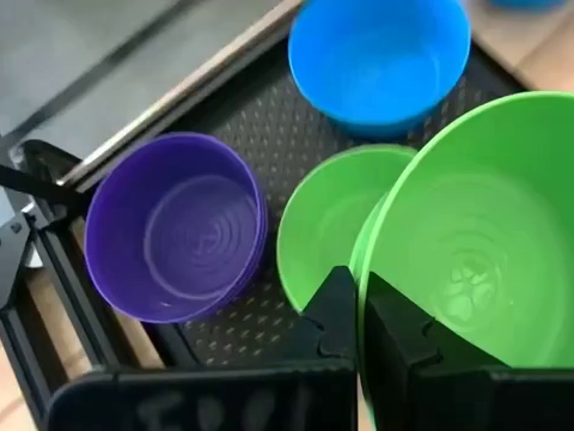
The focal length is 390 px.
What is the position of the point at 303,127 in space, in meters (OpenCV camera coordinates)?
(0.014, -0.069, 0.305)

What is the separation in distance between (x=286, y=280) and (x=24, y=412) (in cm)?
23.1

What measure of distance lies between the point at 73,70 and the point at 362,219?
66.12 inches

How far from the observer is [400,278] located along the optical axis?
13.3 centimetres

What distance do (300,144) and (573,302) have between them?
212 mm

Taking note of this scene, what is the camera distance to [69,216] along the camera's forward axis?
320 mm

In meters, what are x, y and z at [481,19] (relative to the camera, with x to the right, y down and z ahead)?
(0.152, -0.153, 0.289)

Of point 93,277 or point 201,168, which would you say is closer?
point 93,277

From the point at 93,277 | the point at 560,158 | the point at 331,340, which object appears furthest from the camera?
the point at 93,277

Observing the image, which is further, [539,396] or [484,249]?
[484,249]

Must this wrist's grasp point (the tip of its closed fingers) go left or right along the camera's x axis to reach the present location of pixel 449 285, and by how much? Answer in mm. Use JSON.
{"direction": "right", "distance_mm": 40}

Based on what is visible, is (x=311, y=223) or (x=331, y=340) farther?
(x=311, y=223)

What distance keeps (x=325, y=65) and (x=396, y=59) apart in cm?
5.6

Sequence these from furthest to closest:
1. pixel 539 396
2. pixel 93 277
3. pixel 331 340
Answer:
1. pixel 93 277
2. pixel 331 340
3. pixel 539 396

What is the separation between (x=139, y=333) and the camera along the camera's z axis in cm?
29.8

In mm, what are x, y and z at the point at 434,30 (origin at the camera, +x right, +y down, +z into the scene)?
(106, -132, 267)

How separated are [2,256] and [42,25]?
5.813 feet

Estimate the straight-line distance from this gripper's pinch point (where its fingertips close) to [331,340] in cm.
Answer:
4.4

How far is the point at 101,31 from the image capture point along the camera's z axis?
159.6cm

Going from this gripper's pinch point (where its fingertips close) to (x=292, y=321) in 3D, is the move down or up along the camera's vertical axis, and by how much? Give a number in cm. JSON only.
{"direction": "down", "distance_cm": 5.4}

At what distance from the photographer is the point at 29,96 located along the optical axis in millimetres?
1607

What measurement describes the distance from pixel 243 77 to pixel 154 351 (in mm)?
222

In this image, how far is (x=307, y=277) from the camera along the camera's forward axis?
0.804 feet

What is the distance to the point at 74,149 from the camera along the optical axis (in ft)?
4.822

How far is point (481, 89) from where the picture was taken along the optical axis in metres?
0.273

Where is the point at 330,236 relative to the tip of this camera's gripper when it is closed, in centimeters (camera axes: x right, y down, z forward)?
(0.9, -0.6, 15.5)

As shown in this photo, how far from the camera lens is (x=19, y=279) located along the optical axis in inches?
12.67
